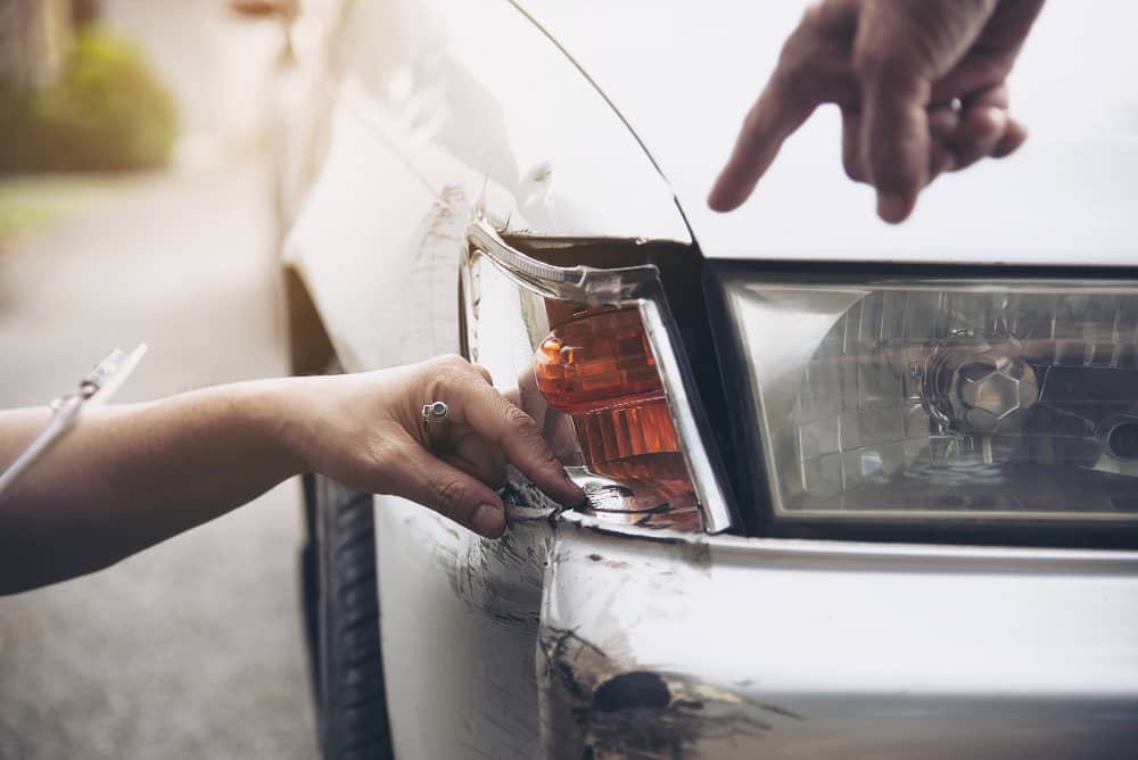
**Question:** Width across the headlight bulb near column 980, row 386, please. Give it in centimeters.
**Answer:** Looks like 4.6cm.

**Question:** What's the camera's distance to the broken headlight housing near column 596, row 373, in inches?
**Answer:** Its depth is about 33.0in.

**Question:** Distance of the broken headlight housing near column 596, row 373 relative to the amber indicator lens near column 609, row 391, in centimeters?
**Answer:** Somewhere around 1.0cm.

